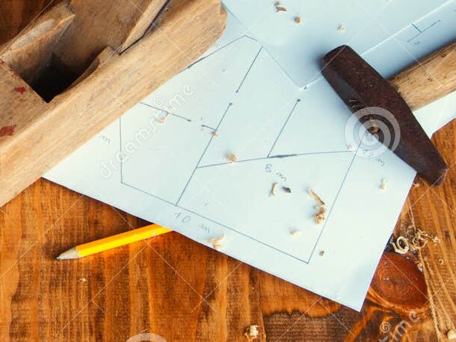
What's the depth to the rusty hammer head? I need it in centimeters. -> 111.4
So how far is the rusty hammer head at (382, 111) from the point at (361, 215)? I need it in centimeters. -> 6.8
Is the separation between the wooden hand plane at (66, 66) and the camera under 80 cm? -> no
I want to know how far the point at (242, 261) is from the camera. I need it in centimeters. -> 108.4
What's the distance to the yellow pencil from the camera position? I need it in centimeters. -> 108.1
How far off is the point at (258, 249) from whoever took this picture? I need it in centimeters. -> 108.3
